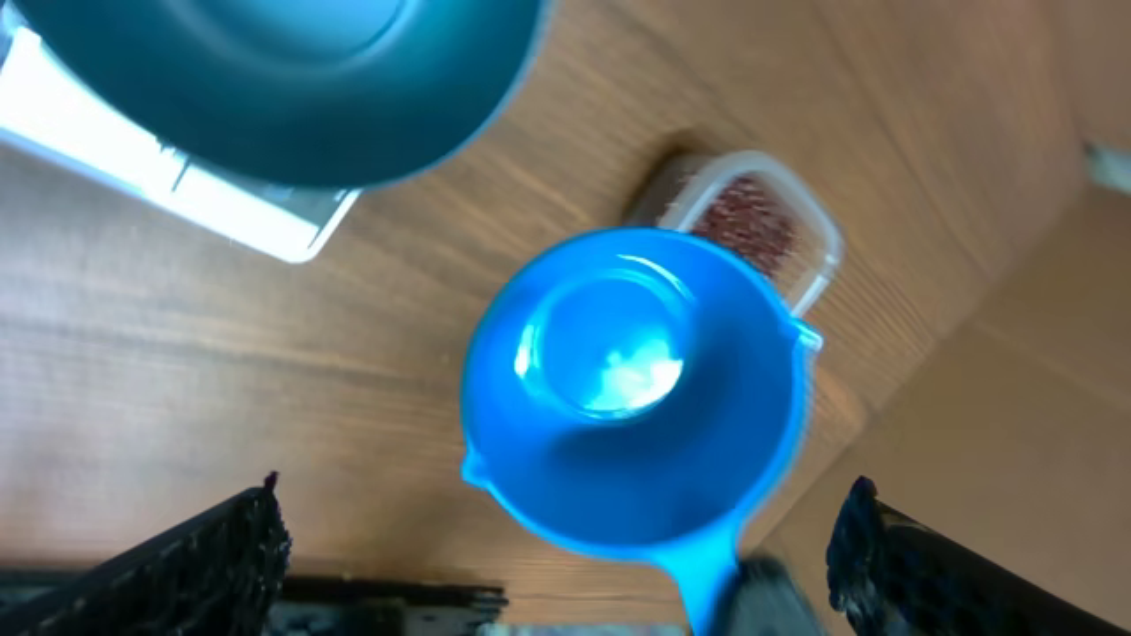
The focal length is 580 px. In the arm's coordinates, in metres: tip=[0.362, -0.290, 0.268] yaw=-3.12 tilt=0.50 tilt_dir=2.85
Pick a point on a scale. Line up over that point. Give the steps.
Scale: at (60, 124)
Spot straight below the gripper: (359, 179)
Offset right in the picture ≈ -0.104 m
Offset up in the picture ≈ 0.010 m
Picture right, in the arm's axes = (cos(yaw), sin(yaw)) = (cos(-3.12), sin(-3.12)) = (-1.000, -0.022)
Picture up, in the arm's axes = (-sin(yaw), cos(yaw)) = (0.022, -1.000)
Move = offset right × picture right + offset up × picture up = -0.104 × (-1.000, -0.022) + 0.010 × (0.022, -1.000) = (0.104, -0.008) m
Target = tip + move = (0.362, -0.290) + (0.104, -0.008) = (0.466, -0.298) m
Length of the move = √(0.104² + (-0.008)²) = 0.104 m
Lined up before moving (within 0.02 m)? 0.104 ≥ 0.02, so no
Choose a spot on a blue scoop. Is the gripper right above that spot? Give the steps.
Blue scoop: at (674, 426)
Spot straight below the gripper: (359, 179)
Offset right in the picture ≈ 0.061 m
Offset up in the picture ≈ -0.045 m
Picture right, in the arm's axes = (cos(yaw), sin(yaw)) = (cos(-3.12), sin(-3.12)) = (-1.000, -0.022)
Picture up, in the arm's axes = (-sin(yaw), cos(yaw)) = (0.022, -1.000)
Move = offset right × picture right + offset up × picture up = 0.061 × (-1.000, -0.022) + (-0.045) × (0.022, -1.000) = (-0.062, 0.044) m
Target = tip + move = (0.362, -0.290) + (-0.062, 0.044) = (0.300, -0.246) m
Length of the move = √((-0.062)² + 0.044²) = 0.076 m
Lined up (within 0.02 m)? 0.076 ≥ 0.02, so no
